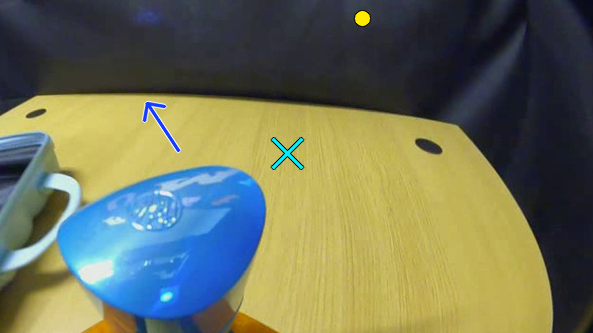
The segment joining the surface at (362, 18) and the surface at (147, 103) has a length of 53.5 centimeters.
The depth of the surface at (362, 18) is 58.7 centimeters.
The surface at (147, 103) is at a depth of 62.2 centimeters.
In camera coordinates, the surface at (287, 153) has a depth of 49.2 centimeters.
